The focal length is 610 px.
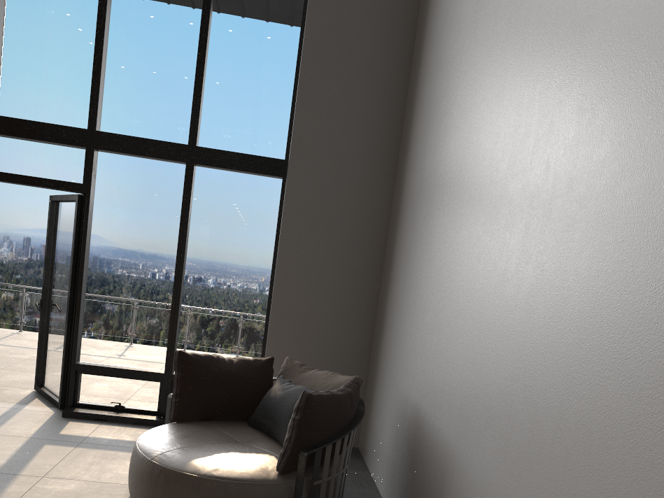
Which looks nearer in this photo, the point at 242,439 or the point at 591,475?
the point at 591,475

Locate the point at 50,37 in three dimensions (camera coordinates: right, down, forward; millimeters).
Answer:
(-2423, -1792, 5627)

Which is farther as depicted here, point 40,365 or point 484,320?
point 40,365

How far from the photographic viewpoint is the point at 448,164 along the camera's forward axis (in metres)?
3.87

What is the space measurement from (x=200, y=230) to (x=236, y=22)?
1.85 m

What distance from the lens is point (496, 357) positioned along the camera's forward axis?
2.57 meters

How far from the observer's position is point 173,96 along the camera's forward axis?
5.71m

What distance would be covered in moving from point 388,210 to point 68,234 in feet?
9.81

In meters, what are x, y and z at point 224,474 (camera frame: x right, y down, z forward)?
(-0.60, 1.24, 3.25)

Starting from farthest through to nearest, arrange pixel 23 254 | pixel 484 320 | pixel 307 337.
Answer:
pixel 23 254
pixel 307 337
pixel 484 320

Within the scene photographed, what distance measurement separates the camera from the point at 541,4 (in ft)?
9.11

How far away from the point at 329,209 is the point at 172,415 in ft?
7.59

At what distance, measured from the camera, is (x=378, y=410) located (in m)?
4.85

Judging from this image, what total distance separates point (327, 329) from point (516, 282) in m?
3.16

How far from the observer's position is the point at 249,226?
574cm

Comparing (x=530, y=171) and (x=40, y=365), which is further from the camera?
(x=40, y=365)

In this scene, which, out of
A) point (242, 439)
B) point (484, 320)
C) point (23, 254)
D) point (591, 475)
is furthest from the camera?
point (23, 254)

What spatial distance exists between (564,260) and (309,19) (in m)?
4.09

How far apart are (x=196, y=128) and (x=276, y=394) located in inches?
105

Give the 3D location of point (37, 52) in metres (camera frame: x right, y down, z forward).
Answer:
(-2.53, -1.67, 5.61)

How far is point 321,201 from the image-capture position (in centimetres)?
553

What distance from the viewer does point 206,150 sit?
18.4 feet

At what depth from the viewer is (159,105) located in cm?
569
